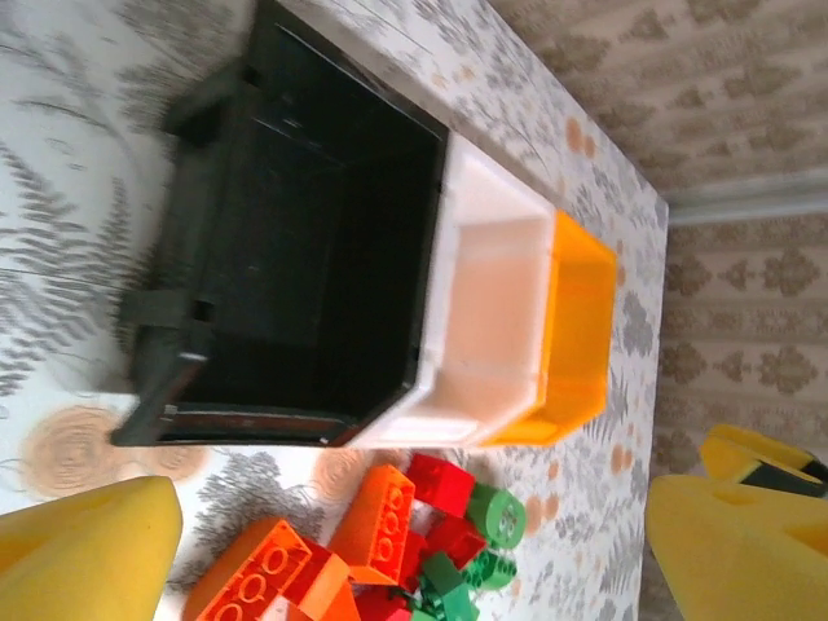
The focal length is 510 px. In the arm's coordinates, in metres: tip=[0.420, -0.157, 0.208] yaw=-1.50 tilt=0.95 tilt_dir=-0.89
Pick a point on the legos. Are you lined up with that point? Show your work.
Legos: at (388, 518)
Going straight down, the gripper lands at: (142, 415)
Error right in the image ≈ 0.156 m
Error up in the image ≈ -0.089 m
Image right, in the arm's axes = (cos(yaw), sin(yaw)) = (cos(-1.50), sin(-1.50)) = (0.071, -0.997)
Image up, in the arm's axes = (-sin(yaw), cos(yaw)) = (0.997, 0.071)
Move = error right × image right + error up × image up = 0.156 × (0.071, -0.997) + (-0.089) × (0.997, 0.071) = (-0.078, -0.162) m
New position = tip + move = (0.420, -0.157) + (-0.078, -0.162) = (0.342, -0.319) m
Length of the move = √((-0.078)² + (-0.162)²) = 0.180 m
Lined up (within 0.02 m)? 0.180 ≥ 0.02, so no
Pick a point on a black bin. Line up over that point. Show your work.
Black bin: at (311, 233)
Going straight down, the gripper lands at: (142, 415)
Error right in the image ≈ 0.109 m
Error up in the image ≈ 0.089 m
Image right, in the arm's axes = (cos(yaw), sin(yaw)) = (cos(-1.50), sin(-1.50)) = (0.071, -0.997)
Image up, in the arm's axes = (-sin(yaw), cos(yaw)) = (0.997, 0.071)
Move = error right × image right + error up × image up = 0.109 × (0.071, -0.997) + 0.089 × (0.997, 0.071) = (0.096, -0.102) m
New position = tip + move = (0.420, -0.157) + (0.096, -0.102) = (0.516, -0.259) m
Length of the move = √(0.096² + (-0.102)²) = 0.140 m
Lined up before moving (within 0.02 m)? 0.140 ≥ 0.02, so no
